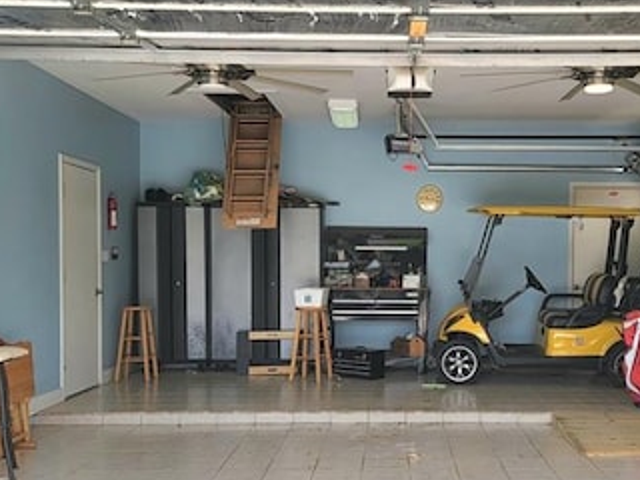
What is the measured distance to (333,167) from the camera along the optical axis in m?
8.71

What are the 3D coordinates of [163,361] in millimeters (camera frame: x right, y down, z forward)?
(-1679, 1314, 8386)

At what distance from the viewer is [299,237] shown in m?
8.31

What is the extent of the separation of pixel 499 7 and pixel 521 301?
5.91 m

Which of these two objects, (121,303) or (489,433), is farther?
(121,303)

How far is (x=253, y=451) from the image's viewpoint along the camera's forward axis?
16.8 feet

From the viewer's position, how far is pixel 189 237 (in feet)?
27.5

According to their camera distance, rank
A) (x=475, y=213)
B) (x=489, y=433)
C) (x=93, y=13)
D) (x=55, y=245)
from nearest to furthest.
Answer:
(x=93, y=13) < (x=489, y=433) < (x=55, y=245) < (x=475, y=213)

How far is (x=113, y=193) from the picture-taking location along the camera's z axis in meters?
7.98

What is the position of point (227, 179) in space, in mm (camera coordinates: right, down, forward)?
(-926, -612, 7866)

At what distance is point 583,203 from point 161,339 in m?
4.95

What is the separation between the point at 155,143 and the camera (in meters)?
8.90

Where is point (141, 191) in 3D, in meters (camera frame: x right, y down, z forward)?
(-1.99, -0.54, 8.82)

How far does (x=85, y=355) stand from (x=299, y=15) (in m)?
4.88

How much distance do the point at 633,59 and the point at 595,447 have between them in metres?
2.55

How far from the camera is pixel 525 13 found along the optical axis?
3.07 meters

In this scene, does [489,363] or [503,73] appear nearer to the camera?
[503,73]

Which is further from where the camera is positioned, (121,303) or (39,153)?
(121,303)

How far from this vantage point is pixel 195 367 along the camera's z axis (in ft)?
27.5

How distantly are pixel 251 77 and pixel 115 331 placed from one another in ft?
11.3

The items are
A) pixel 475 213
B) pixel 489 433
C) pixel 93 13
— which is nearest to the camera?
pixel 93 13

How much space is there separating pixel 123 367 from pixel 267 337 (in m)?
1.47

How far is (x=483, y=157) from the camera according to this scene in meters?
8.49
